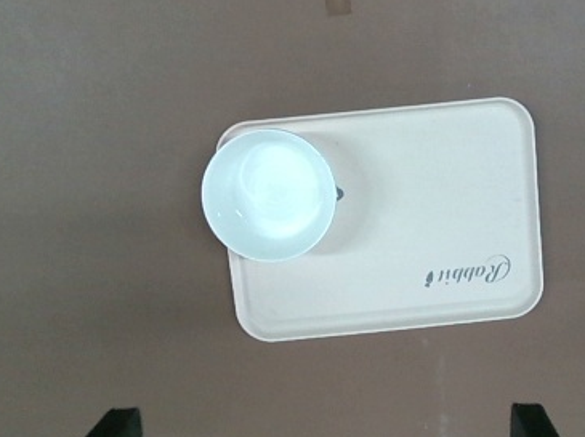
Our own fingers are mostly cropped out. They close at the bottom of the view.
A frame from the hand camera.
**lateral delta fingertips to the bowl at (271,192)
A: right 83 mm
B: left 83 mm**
B

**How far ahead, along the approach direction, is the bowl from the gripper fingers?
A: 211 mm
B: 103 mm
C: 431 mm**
C

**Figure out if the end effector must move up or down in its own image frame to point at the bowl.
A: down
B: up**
B

